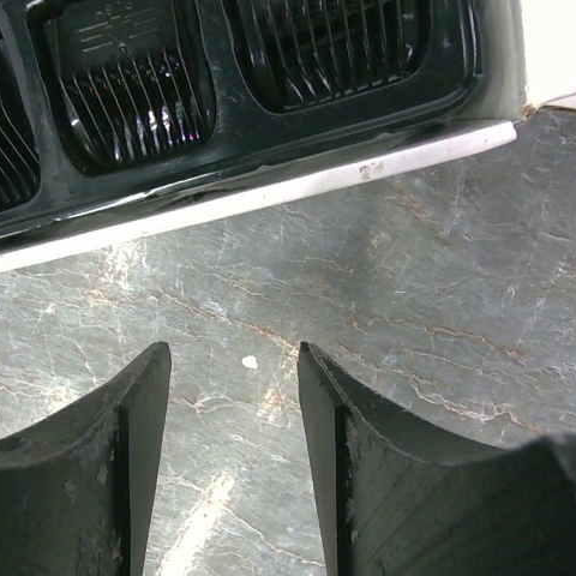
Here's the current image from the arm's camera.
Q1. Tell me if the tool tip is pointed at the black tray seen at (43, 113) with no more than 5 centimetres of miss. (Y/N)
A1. N

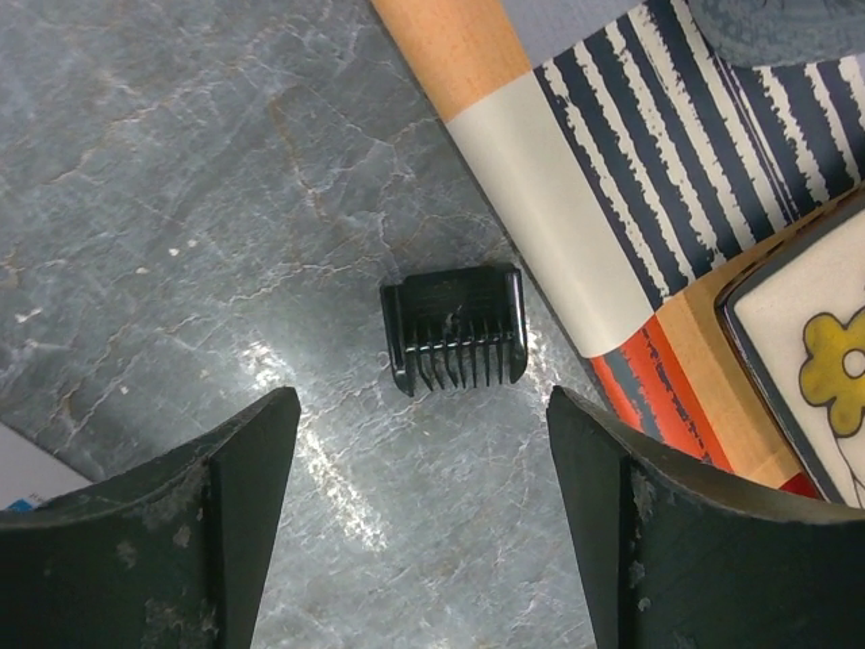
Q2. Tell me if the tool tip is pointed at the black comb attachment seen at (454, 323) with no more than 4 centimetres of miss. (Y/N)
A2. Y

